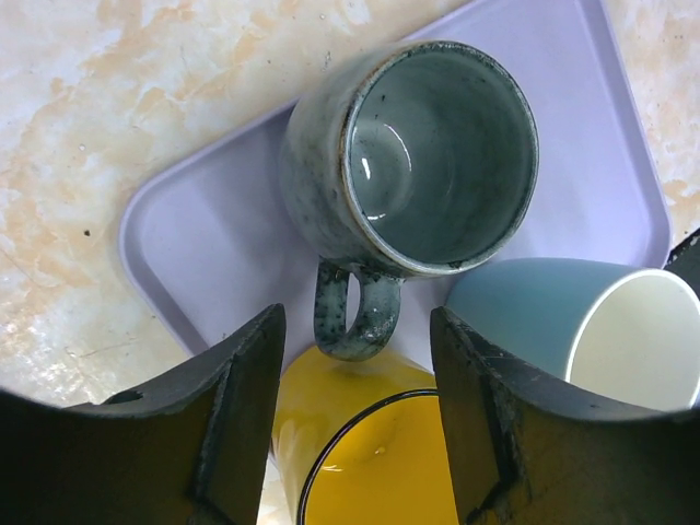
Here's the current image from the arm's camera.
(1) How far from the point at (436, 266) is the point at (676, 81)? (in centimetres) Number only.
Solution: 28.6
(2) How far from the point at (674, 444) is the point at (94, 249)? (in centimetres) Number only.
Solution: 21.2
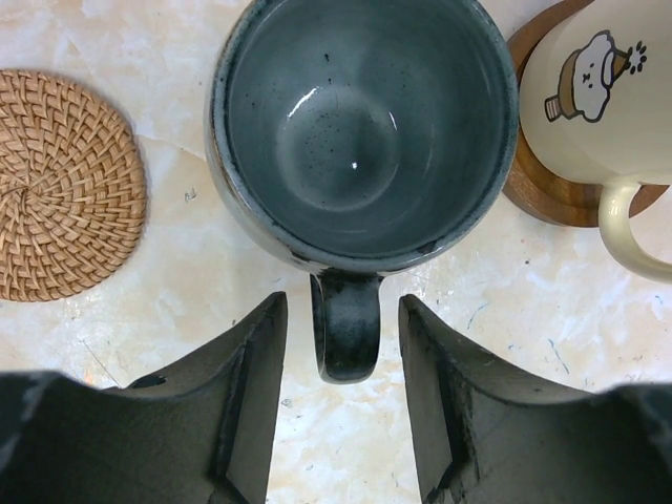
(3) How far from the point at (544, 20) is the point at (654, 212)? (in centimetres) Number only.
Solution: 11.8
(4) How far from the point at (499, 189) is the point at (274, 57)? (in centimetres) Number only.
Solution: 7.1
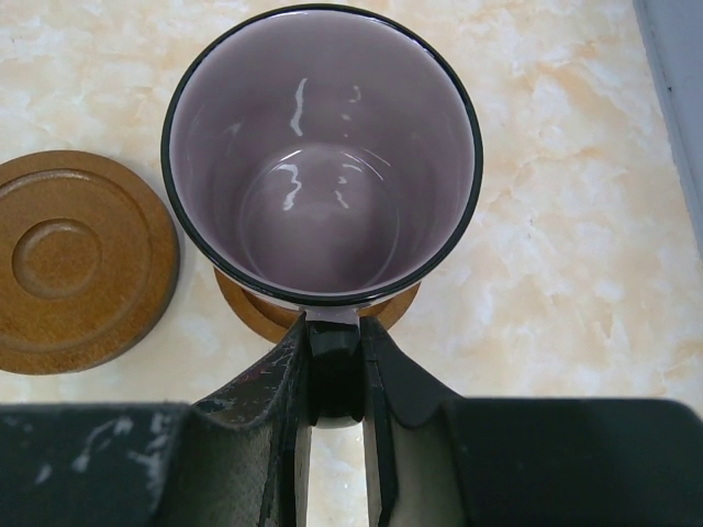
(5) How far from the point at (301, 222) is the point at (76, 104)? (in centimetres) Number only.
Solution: 16.0
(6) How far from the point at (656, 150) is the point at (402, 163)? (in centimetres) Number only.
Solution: 21.6
